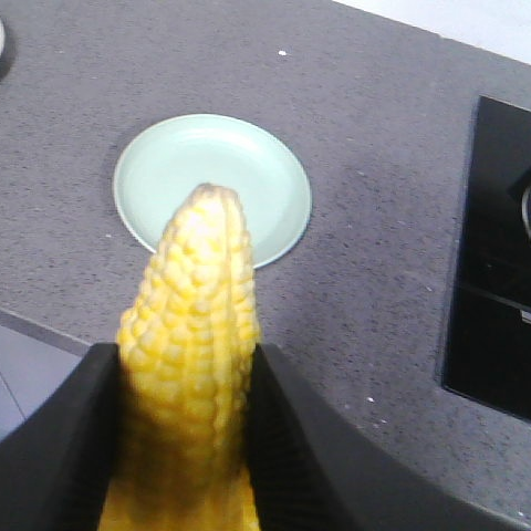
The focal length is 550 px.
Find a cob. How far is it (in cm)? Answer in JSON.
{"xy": [190, 331], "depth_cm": 10.4}
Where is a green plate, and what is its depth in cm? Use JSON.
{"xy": [185, 152], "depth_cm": 57.1}
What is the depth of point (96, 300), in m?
0.480
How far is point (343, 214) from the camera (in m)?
0.556
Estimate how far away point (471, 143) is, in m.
0.640
